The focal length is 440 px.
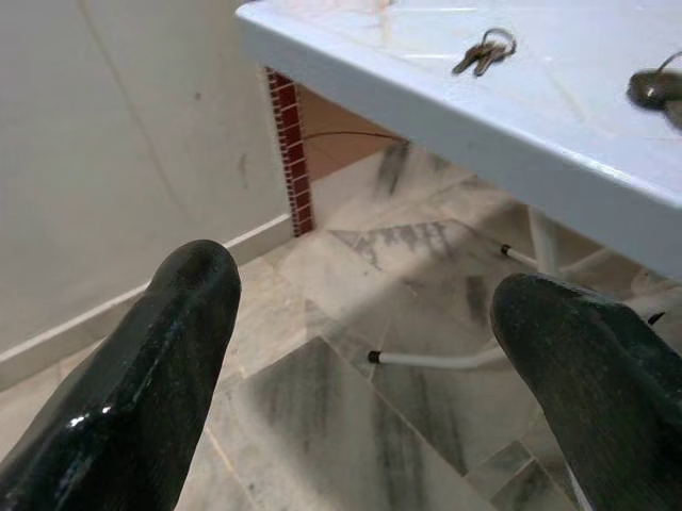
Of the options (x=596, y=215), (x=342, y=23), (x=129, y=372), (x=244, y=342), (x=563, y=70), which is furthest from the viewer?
(x=244, y=342)

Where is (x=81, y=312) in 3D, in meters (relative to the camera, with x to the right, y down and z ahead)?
(-0.609, 0.133, 0.995)

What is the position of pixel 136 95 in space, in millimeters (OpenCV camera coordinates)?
(-405, -309, 836)

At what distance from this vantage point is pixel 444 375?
94.7cm

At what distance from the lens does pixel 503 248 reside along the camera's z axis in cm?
117.6

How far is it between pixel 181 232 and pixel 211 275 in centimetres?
102.5

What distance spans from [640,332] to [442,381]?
0.92 m

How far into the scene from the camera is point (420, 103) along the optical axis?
0.30 m

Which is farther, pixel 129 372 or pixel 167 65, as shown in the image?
pixel 167 65

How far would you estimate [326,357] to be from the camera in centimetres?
99.3

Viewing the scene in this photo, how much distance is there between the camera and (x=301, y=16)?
422 mm

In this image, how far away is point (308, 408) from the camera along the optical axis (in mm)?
917

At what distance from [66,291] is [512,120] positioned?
1000mm

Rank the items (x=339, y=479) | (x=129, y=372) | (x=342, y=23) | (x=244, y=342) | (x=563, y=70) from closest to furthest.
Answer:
1. (x=129, y=372)
2. (x=563, y=70)
3. (x=342, y=23)
4. (x=339, y=479)
5. (x=244, y=342)

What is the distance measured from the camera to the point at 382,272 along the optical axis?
1155mm

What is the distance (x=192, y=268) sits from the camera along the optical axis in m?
0.09

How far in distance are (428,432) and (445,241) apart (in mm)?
539

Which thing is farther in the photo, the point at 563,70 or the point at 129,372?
the point at 563,70

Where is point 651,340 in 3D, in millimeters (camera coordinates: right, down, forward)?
(47, 13, 67)

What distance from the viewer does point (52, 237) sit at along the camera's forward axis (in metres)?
0.87

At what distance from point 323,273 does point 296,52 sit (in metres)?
0.81

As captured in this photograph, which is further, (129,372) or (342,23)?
(342,23)

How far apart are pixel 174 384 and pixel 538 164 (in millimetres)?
243
